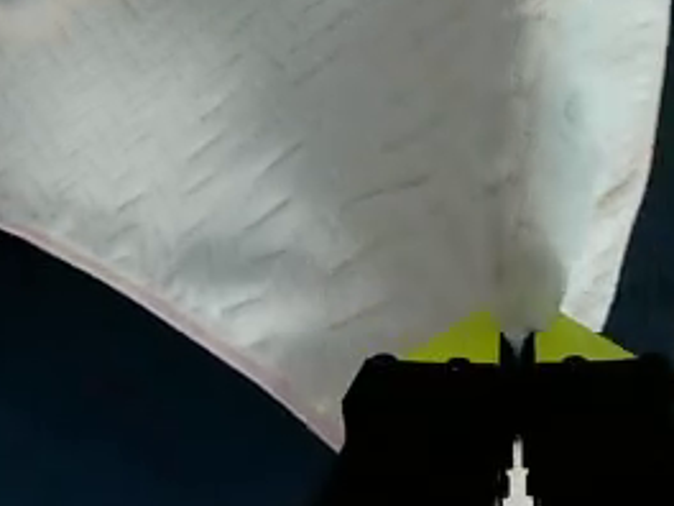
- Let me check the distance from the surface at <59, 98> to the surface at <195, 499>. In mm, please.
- ~243 millimetres
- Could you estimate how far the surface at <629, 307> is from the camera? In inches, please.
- Depth: 13.6 inches.
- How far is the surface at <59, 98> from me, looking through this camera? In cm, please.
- About 24.2 centimetres.
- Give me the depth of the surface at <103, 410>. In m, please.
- Depth: 0.308 metres.
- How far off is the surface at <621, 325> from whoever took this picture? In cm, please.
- The surface at <621, 325> sits about 34.5 centimetres away.
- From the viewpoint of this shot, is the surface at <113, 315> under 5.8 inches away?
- no
